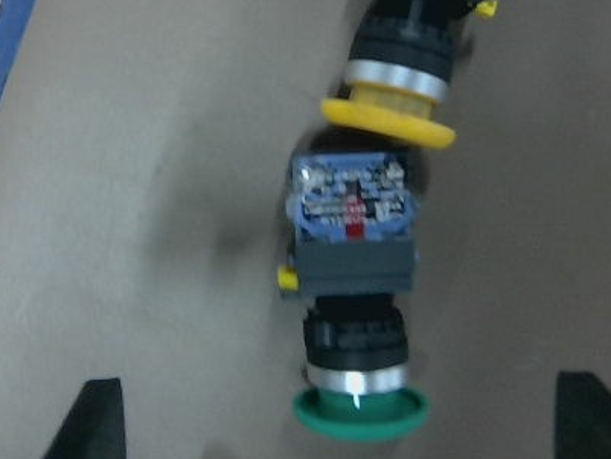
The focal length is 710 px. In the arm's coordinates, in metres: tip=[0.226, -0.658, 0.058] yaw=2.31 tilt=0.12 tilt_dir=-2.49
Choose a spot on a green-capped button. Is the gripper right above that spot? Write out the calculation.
Green-capped button: at (354, 357)
Spot straight below the gripper: (324, 349)
Gap right in the image ≈ 0.008 m
Gap up in the image ≈ -0.002 m
Image right, in the arm's axes = (cos(yaw), sin(yaw)) = (cos(2.31), sin(2.31)) = (-0.674, 0.739)
Image up, in the arm's axes = (-sin(yaw), cos(yaw)) = (-0.739, -0.674)
Move = gap right × image right + gap up × image up = 0.008 × (-0.674, 0.739) + (-0.002) × (-0.739, -0.674) = (-0.004, 0.007) m
Target = tip + move = (0.226, -0.658) + (-0.004, 0.007) = (0.222, -0.651) m
Distance to move = √((-0.004)² + 0.007²) = 0.008 m
Lined up (within 0.02 m)? 0.008 < 0.02, so yes
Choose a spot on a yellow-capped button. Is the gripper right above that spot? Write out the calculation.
Yellow-capped button: at (412, 29)
Spot straight below the gripper: (324, 349)
Gap right in the image ≈ 0.025 m
Gap up in the image ≈ 0.085 m
Image right, in the arm's axes = (cos(yaw), sin(yaw)) = (cos(2.31), sin(2.31)) = (-0.674, 0.739)
Image up, in the arm's axes = (-sin(yaw), cos(yaw)) = (-0.739, -0.674)
Move = gap right × image right + gap up × image up = 0.025 × (-0.674, 0.739) + 0.085 × (-0.739, -0.674) = (-0.080, -0.039) m
Target = tip + move = (0.226, -0.658) + (-0.080, -0.039) = (0.146, -0.697) m
Distance to move = √((-0.080)² + (-0.039)²) = 0.089 m
Lined up (within 0.02 m)? 0.089 ≥ 0.02, so no
